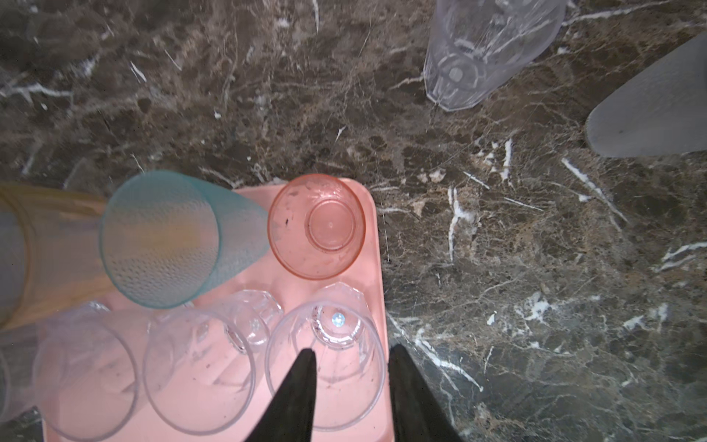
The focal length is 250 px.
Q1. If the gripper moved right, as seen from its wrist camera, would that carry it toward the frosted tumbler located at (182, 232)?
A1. No

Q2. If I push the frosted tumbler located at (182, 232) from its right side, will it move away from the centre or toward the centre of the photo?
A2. Away from the centre

